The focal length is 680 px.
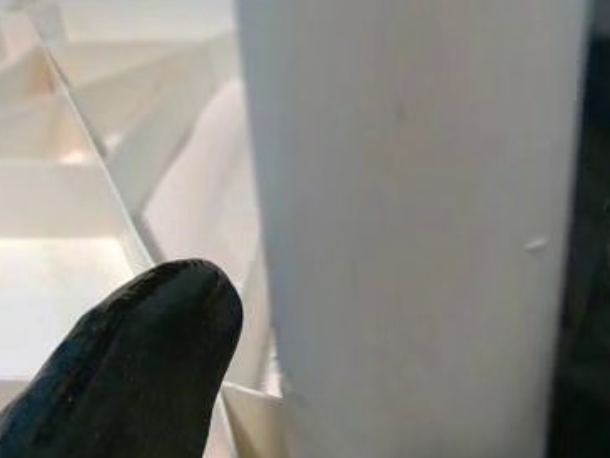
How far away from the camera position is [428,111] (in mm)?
72

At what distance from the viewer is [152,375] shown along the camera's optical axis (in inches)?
3.05

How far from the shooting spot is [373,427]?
0.10 meters

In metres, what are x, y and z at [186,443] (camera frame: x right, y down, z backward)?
(-0.014, 0.025, -0.084)

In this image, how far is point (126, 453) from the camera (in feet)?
0.23

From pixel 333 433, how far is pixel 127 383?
0.04m

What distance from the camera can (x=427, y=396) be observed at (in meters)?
0.09

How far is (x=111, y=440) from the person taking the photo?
0.222ft

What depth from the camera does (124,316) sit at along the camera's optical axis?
0.261 ft

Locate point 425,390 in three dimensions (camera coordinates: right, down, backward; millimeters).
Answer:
(16, 22, -92)

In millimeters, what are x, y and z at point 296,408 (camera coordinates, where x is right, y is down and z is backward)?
(-1, 26, -103)

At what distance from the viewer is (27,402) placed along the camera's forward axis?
0.07 m

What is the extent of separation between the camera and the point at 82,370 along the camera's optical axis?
7.2 cm
